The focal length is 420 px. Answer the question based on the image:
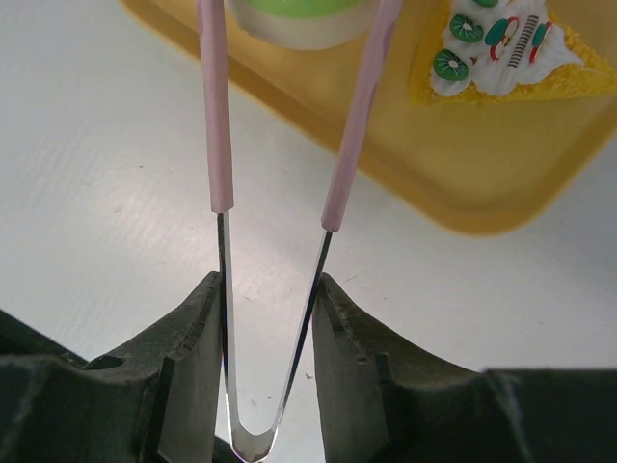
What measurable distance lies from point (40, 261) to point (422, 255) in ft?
0.668

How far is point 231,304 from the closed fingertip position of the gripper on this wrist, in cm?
8.0

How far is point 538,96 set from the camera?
0.522ft

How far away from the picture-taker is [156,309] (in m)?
0.223

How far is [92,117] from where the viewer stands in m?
0.193

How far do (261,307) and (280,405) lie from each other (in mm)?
63

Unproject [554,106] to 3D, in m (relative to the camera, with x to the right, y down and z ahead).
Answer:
(0.105, -0.054, 0.186)

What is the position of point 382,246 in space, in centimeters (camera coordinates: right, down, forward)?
(3.6, 0.7, 20.9)

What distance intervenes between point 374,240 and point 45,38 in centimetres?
18.3

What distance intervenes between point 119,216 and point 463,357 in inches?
7.68

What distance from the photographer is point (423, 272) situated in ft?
0.697

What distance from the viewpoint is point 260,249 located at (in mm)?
211

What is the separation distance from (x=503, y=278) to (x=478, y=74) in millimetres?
106

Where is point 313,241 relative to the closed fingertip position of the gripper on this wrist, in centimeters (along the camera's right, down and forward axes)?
(1.6, -1.2, 6.0)

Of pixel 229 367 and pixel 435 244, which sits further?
pixel 229 367

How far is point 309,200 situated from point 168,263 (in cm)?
8.2

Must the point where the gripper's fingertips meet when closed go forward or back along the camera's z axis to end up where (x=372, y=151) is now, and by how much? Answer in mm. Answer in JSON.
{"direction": "forward", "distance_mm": 45}

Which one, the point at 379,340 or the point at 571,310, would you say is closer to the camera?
the point at 379,340

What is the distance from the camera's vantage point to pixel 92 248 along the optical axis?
0.213m

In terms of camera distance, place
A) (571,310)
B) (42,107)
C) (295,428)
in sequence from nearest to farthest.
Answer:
1. (42,107)
2. (571,310)
3. (295,428)

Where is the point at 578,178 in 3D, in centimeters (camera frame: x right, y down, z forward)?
(12.2, -2.4, 19.7)

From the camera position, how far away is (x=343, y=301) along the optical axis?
0.374ft

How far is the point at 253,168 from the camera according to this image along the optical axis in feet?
0.652

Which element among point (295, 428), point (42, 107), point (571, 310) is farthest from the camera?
point (295, 428)

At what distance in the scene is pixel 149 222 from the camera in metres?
0.208

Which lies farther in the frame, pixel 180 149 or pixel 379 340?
pixel 180 149

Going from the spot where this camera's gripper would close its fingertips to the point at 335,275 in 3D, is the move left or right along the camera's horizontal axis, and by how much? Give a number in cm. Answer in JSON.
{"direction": "right", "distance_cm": 2.7}
